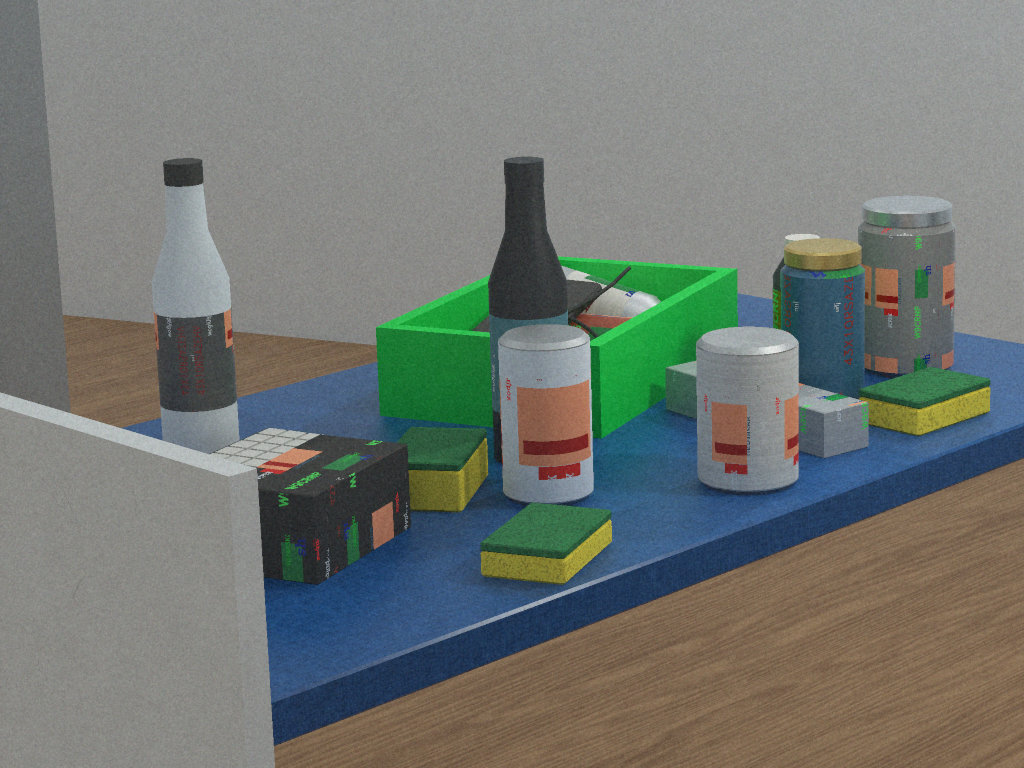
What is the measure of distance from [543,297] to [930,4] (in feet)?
8.704

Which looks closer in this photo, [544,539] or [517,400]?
[544,539]

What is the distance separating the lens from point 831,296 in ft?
6.324

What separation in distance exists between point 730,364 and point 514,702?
57.75 inches

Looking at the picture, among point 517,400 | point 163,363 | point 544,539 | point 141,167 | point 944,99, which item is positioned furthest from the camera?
point 141,167

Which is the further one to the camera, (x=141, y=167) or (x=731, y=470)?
(x=141, y=167)

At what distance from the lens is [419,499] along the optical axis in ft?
5.789

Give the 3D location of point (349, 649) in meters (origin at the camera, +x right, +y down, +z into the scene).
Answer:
(-0.100, 0.163, 1.504)

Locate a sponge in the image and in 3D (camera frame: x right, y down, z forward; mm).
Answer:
(546, 543), at (23, 105, 1614)

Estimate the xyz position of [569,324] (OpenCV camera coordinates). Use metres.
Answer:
(0.049, -0.051, 2.097)

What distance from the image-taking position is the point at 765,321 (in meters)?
2.300

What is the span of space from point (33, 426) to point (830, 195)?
3138 mm

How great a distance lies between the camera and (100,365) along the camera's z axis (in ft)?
16.214

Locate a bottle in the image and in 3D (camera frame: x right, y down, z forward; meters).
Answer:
(193,321), at (-0.244, -0.048, 1.882)

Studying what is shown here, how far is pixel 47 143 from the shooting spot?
9.653 feet

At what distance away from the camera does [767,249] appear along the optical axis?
180.20 inches

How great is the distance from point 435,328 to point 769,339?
1.082 feet

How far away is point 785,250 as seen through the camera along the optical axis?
1.946m

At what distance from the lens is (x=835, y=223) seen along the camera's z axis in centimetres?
450.2
